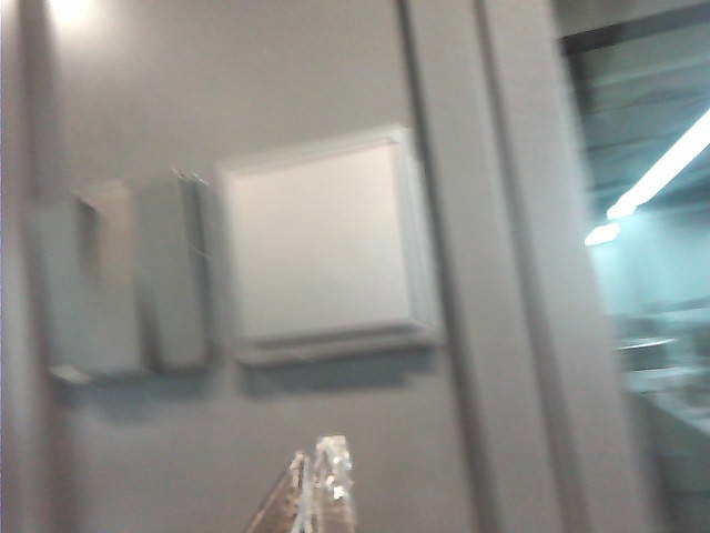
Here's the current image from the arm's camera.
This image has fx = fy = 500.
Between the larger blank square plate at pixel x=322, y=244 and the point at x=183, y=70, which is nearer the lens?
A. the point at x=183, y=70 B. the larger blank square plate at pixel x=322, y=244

B. the larger blank square plate at pixel x=322, y=244

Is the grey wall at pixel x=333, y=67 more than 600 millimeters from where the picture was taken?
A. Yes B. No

B. No

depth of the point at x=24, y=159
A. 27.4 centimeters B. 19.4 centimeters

A. 27.4 centimeters

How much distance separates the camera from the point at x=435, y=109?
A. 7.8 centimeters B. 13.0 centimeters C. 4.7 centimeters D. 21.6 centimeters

D. 21.6 centimeters

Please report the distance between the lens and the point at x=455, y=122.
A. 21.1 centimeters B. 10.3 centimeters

A. 21.1 centimeters

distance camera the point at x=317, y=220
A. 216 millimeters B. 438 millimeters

A. 216 millimeters

